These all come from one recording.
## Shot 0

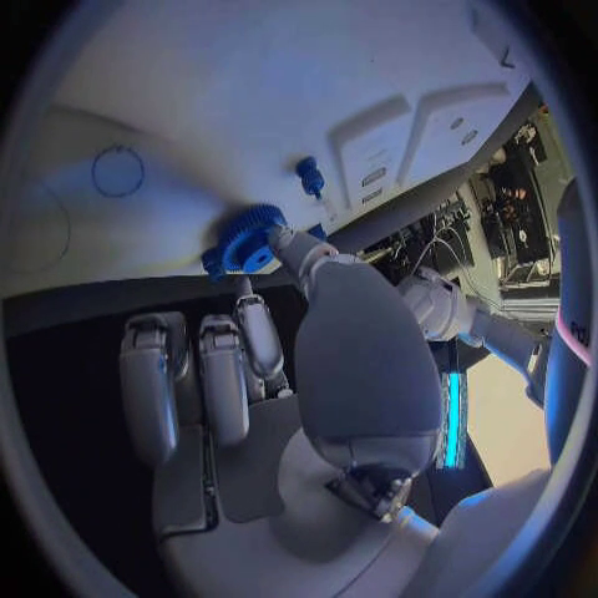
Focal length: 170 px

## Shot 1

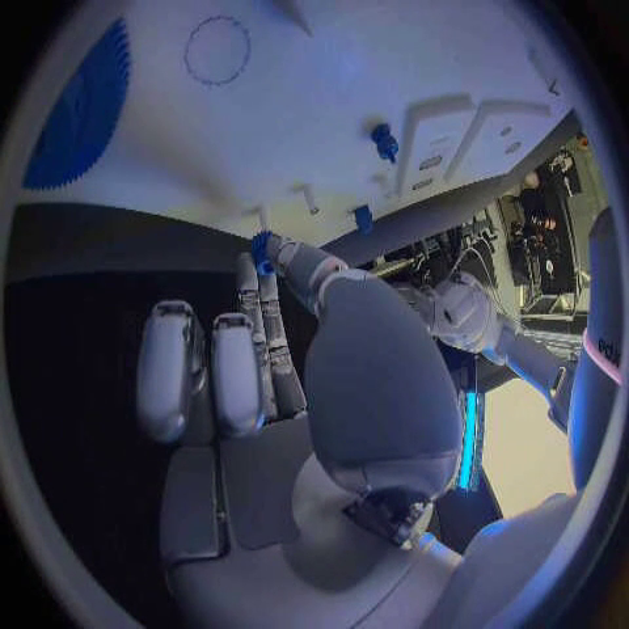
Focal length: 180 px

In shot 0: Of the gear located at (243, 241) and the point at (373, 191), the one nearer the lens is the gear located at (243, 241).
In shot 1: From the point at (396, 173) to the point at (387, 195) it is 4 cm.
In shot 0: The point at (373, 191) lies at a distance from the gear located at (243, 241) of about 13 cm.
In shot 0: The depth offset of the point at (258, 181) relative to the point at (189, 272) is -6 cm.
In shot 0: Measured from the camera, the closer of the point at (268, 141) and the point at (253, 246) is the point at (268, 141).
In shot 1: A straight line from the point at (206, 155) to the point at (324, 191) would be 10 cm long.
